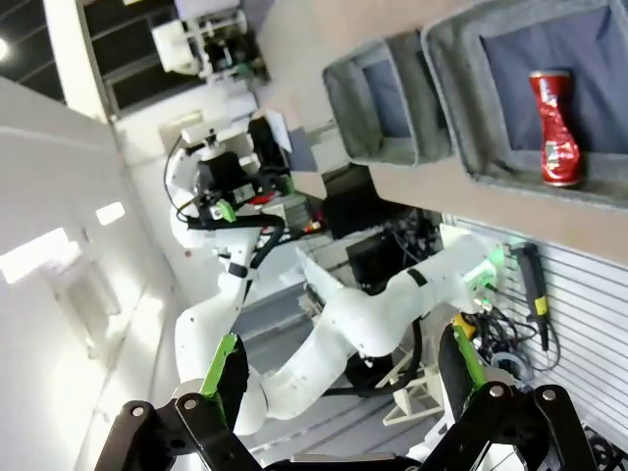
What is the depth separation between the spot at (298, 187) and the spot at (89, 219), the farther of the two?
1.01 m.
What is the depth separation between the spot at (41, 316) and the spot at (35, 102), the farther of the two?
0.78 m.
What is the depth separation between the red can located at (556, 129) and the spot at (363, 261), the farther of the two?
2.67 m.
What is the depth separation between the spot at (608, 288) and the spot at (342, 197), the farther of the two?
1.34 m.
